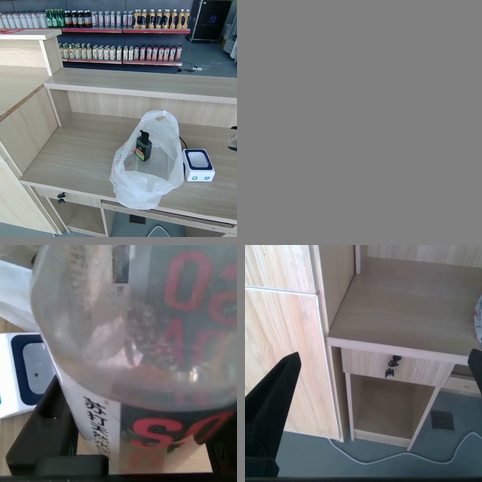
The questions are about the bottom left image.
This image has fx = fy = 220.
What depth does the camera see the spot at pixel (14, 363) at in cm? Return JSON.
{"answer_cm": 24}

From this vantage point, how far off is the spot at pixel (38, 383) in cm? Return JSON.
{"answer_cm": 25}

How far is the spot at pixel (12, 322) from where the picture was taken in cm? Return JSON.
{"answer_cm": 28}

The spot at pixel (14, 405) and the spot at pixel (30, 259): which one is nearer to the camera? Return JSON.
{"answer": "spot at pixel (14, 405)"}

